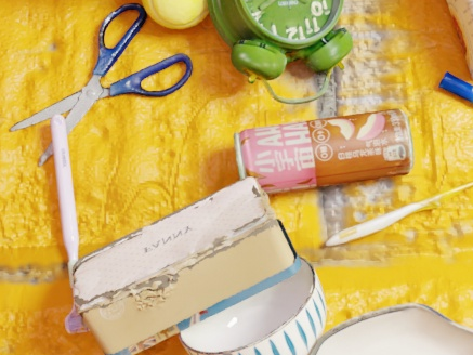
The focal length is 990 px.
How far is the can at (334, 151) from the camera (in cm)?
84.1
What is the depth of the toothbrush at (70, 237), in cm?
83.5
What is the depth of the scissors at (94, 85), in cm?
88.3
